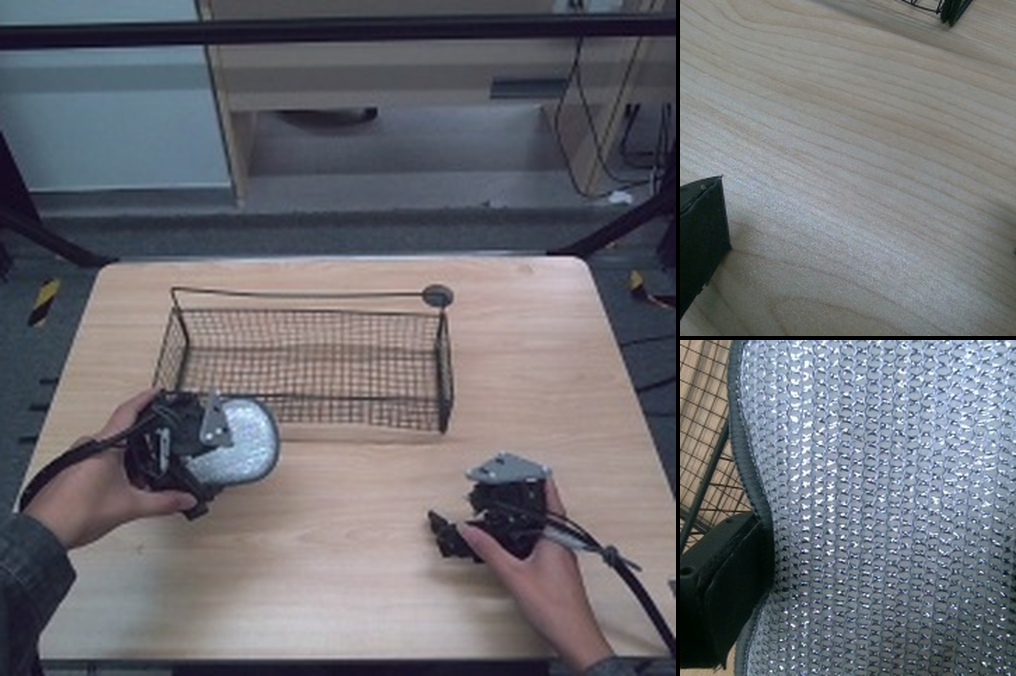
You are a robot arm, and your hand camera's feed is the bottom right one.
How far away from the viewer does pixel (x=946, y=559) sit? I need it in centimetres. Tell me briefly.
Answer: 7.6 cm or so.
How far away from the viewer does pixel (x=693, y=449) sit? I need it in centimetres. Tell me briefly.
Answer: 27.3 cm or so.
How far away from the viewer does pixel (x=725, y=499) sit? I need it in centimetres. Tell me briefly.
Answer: 25.7 cm or so.
